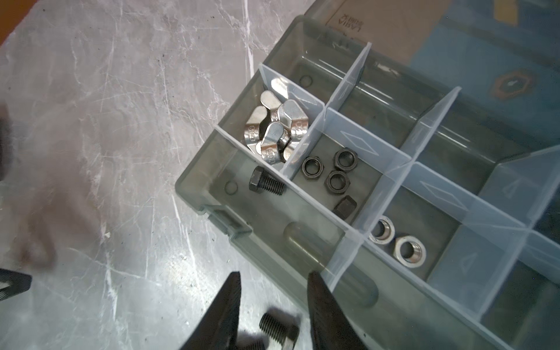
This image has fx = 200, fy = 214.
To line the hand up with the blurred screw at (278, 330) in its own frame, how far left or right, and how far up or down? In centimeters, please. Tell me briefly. Go 0.6 cm right and 10.6 cm down.
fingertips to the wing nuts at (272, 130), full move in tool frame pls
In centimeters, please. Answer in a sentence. It's 0.1 cm right, 3.6 cm up and 11.7 cm forward in the gripper's frame.
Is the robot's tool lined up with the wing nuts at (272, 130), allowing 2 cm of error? no
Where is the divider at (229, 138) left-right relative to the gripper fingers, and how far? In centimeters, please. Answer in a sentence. The off-center distance of the divider at (229, 138) from the gripper centerline is 3.4 cm left.
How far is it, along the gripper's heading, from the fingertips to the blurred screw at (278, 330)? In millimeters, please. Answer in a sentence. In the pointing direction, the distance still to close between the jaws and the blurred screw at (278, 330) is 32 mm.
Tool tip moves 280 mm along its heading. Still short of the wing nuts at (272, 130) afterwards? no
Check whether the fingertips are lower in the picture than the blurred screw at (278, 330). No.
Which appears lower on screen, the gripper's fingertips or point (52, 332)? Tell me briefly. In the photo, point (52, 332) appears lower than the gripper's fingertips.
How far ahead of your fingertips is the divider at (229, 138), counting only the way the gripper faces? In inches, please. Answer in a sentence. Along where the gripper points, the separation between its tips and the divider at (229, 138) is 3.8 in.
